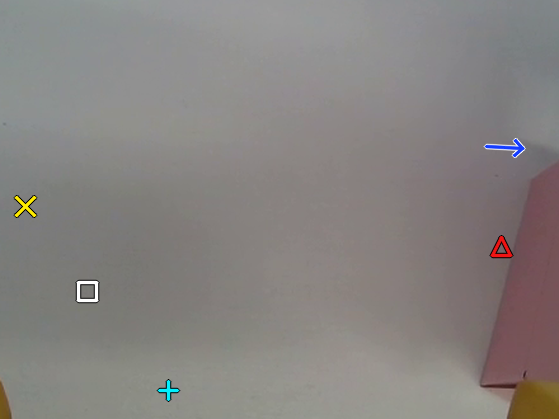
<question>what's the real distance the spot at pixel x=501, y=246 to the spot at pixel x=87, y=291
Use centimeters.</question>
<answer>~25.0 cm</answer>
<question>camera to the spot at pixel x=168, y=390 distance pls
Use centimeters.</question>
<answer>~23.4 cm</answer>
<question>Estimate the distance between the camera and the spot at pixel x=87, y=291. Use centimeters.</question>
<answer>~23.8 cm</answer>
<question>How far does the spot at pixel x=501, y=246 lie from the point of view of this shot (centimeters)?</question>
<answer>~32.1 cm</answer>
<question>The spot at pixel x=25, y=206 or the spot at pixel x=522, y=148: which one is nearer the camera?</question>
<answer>the spot at pixel x=25, y=206</answer>
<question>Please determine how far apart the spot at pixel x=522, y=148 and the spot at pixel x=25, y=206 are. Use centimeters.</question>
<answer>~32.0 cm</answer>
